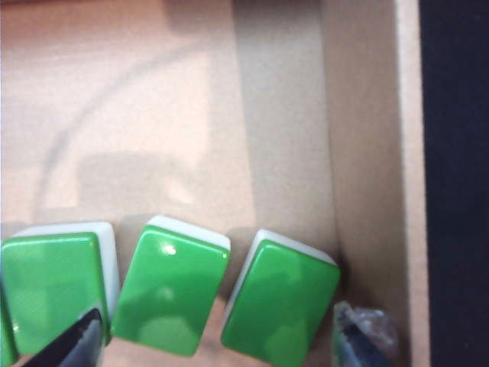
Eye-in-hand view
Say whether I should move up or down, in my camera's view, to point at the box at (234,118).
Up
Along the gripper's forward direction, how far do the fingertips have left to the box at (234,118)? Roughly is fine.
7 centimeters
